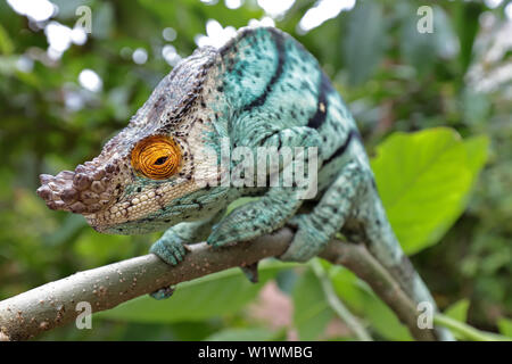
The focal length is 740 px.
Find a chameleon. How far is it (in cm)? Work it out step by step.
Pixel: (253, 120)
Endpoints: (44, 174), (372, 174)
Size in the image = 372 − 44 = 328 px
Actual size ≈ 10.5 cm
Depth = focal length × actual size / size in the image = 740 × 10.5 / 328 = 23.7 cm
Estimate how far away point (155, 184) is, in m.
0.217
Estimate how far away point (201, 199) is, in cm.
22.6
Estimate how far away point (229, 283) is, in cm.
33.1
